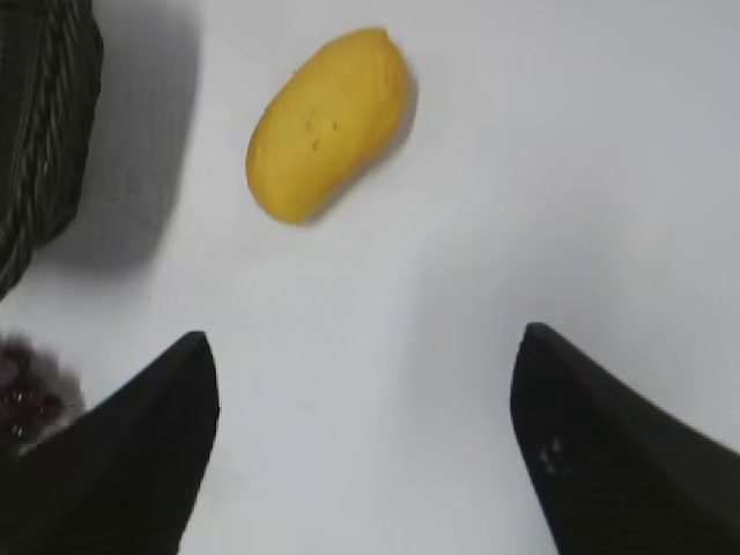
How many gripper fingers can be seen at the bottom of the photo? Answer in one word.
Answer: Two
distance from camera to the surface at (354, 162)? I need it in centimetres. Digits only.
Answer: 30.8
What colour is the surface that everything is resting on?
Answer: White
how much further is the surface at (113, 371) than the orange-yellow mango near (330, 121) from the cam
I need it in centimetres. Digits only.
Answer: 7.4
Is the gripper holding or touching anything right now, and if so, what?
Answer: No, nothing
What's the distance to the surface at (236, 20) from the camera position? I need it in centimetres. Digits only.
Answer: 33.8
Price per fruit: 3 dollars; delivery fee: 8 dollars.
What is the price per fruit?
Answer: 3 dollars
